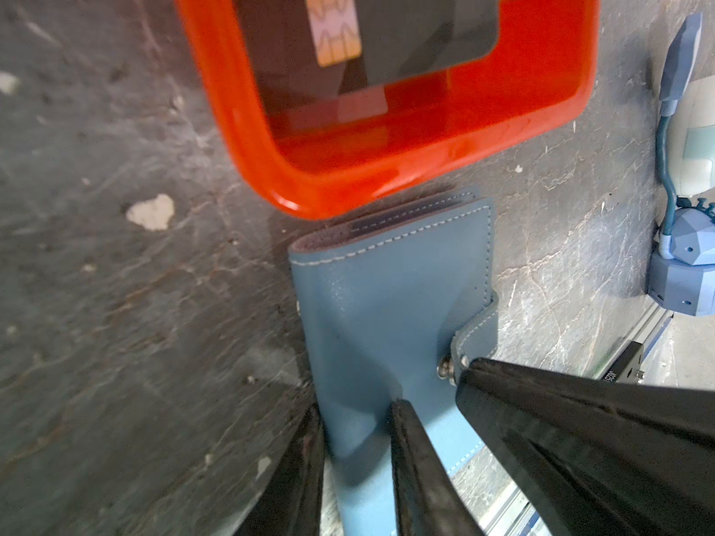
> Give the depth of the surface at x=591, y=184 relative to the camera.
Estimated at 19.2cm.
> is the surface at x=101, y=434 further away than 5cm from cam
yes
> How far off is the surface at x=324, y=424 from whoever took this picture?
It's about 8.9cm away.
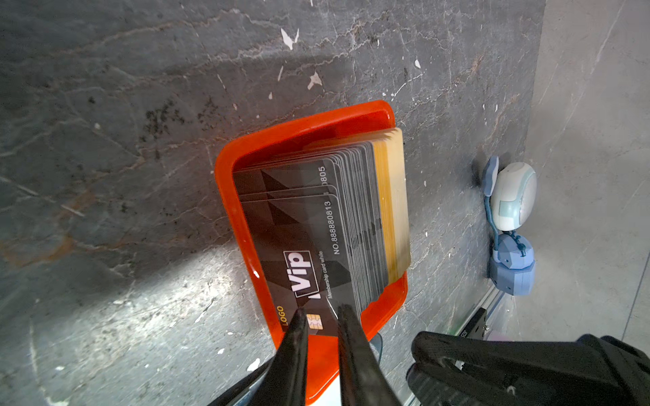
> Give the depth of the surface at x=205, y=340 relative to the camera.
Estimated at 12.1cm.
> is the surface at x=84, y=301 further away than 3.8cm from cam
yes
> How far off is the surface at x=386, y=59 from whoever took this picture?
It's about 17.1cm away.
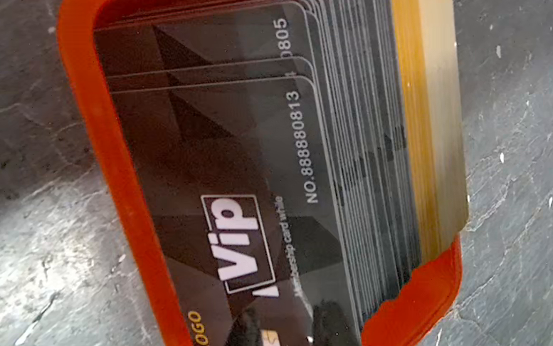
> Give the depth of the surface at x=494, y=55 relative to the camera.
Estimated at 22.5cm.
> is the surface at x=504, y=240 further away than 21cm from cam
yes
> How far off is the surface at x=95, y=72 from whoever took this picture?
It's about 7.8cm away.
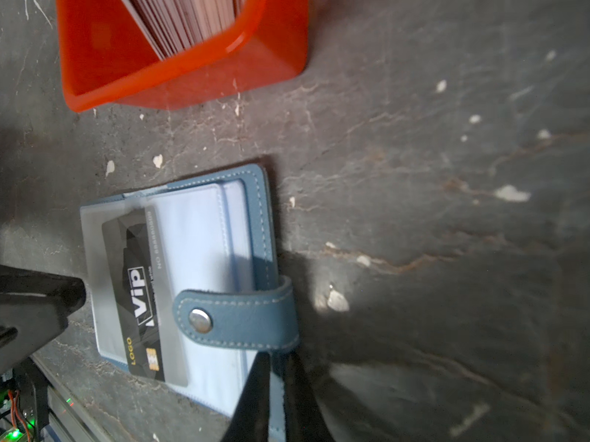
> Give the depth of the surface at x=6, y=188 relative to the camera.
Estimated at 26.4cm.
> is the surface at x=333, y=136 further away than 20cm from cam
no
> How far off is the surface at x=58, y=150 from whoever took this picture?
It's about 18.8cm away.
